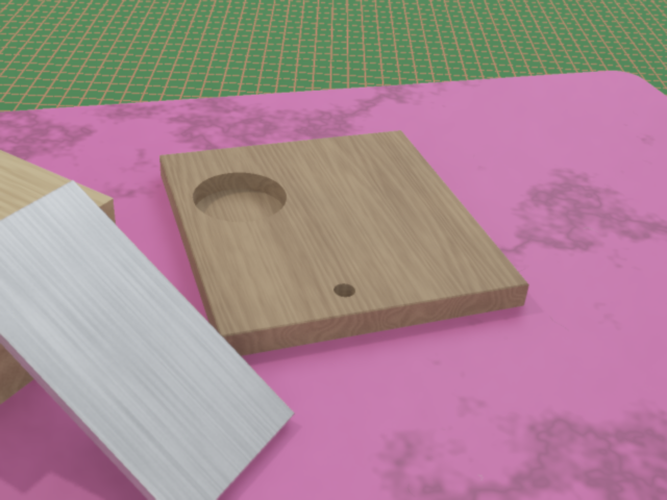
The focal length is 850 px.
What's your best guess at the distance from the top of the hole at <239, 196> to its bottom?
approximately 0.9 cm

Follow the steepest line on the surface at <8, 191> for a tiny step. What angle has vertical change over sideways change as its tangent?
approximately 0 degrees

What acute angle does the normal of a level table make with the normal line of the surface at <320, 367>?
approximately 0 degrees

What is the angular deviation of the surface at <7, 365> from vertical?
approximately 0 degrees

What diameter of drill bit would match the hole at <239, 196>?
approximately 4.3 cm

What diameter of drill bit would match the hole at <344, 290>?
approximately 0.9 cm

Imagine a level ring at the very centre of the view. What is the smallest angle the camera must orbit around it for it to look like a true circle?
approximately 55 degrees

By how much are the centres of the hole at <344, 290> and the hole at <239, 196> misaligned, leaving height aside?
approximately 8.1 cm

